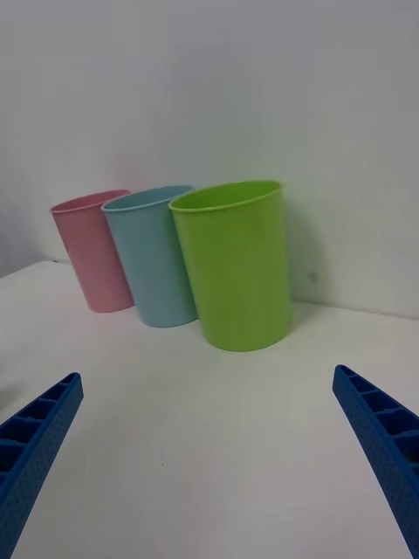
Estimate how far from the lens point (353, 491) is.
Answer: roughly 12.0 inches
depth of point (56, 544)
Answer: roughly 12.3 inches
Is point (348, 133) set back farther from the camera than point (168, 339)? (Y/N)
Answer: N
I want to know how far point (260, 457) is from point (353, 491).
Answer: roughly 3.6 inches
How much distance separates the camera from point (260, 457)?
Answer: roughly 13.9 inches
